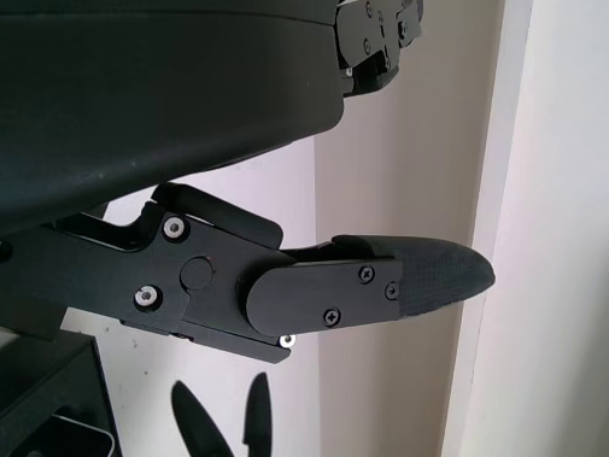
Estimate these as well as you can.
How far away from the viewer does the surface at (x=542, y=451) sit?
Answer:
68.2 cm.
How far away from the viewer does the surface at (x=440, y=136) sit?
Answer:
54.5 cm.
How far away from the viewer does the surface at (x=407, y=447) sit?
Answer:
78.7 cm.
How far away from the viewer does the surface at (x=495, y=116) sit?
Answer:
45.7 cm.
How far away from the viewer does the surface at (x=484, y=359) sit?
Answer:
63.6 cm.
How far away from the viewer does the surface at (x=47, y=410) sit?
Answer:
20.1 cm.
